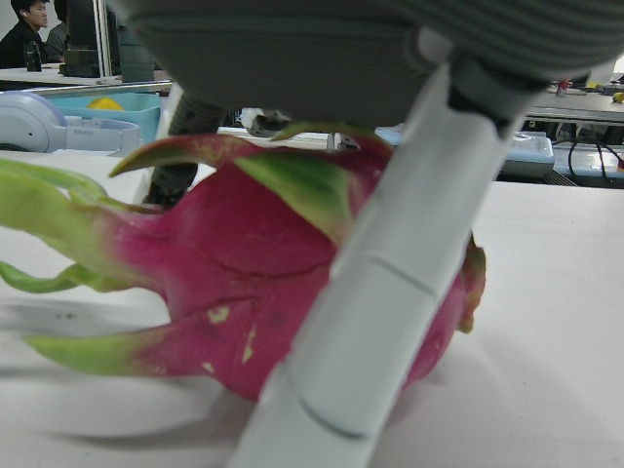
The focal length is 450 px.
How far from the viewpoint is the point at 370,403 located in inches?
2.64

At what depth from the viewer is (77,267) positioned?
0.160 m

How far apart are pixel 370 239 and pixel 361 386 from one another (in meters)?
0.022

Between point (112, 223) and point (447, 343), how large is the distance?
0.112 meters

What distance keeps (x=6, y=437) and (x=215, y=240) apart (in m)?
0.102

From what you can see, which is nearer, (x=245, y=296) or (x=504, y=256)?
(x=245, y=296)

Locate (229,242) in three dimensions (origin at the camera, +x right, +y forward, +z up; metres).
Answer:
(-0.023, 0.122, -0.003)

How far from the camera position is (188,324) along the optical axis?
0.129 metres

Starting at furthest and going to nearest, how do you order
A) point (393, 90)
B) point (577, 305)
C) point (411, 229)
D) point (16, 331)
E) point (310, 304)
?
1. point (577, 305)
2. point (16, 331)
3. point (310, 304)
4. point (393, 90)
5. point (411, 229)

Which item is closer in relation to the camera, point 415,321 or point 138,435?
point 415,321

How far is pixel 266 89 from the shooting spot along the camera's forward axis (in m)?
0.090

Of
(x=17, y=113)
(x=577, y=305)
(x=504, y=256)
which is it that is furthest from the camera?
(x=17, y=113)

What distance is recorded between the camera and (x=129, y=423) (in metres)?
0.155

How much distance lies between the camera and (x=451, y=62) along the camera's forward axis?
7.0 cm

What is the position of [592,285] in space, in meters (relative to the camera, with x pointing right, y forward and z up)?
(0.166, 0.268, -0.032)

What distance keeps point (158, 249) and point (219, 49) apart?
6.4 cm

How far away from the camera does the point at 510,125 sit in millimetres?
70

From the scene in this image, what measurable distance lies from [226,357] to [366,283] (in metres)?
0.075

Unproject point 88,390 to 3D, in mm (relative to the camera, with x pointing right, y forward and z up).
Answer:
(-84, 169, -59)

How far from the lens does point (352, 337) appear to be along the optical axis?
0.218 ft

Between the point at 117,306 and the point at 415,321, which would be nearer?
the point at 415,321

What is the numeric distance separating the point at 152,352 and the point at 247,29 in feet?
0.318

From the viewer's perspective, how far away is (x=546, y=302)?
24.5cm
